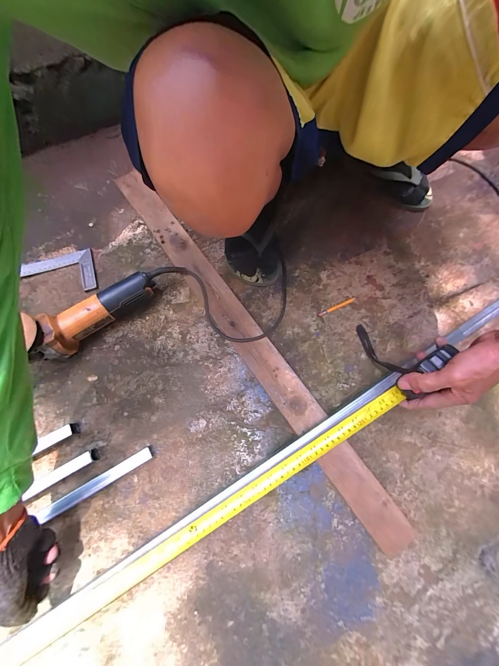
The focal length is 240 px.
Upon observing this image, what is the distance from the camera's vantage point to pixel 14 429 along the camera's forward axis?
26.2 centimetres

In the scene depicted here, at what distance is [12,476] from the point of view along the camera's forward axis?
26.5 cm

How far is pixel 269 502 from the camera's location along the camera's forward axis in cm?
39.4

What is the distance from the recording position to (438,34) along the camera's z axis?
0.812ft

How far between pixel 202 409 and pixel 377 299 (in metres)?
0.406

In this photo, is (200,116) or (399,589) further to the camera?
(399,589)

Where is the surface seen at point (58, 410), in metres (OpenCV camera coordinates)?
(-0.343, 0.139, 0.439)

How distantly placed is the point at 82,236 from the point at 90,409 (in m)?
0.383

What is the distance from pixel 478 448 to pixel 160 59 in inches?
24.51

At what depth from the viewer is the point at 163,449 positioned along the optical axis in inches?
16.47

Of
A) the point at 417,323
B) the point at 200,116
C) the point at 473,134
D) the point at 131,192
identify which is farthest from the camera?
the point at 131,192

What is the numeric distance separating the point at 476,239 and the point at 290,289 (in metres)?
0.428

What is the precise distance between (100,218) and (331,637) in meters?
0.859

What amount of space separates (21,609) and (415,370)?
0.563 metres

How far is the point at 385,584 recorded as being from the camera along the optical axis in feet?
1.183

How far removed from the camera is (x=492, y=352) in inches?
10.78

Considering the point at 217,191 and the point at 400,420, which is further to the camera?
the point at 400,420

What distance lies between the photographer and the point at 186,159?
0.156m

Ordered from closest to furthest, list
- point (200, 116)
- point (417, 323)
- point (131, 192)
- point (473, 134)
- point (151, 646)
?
point (200, 116) < point (473, 134) < point (151, 646) < point (417, 323) < point (131, 192)

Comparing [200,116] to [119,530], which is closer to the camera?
[200,116]

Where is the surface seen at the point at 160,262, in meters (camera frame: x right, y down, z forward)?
(-0.194, -0.153, 0.531)

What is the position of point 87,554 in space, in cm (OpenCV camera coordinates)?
(-24.9, 34.0, 37.5)

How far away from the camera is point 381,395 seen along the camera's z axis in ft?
1.246
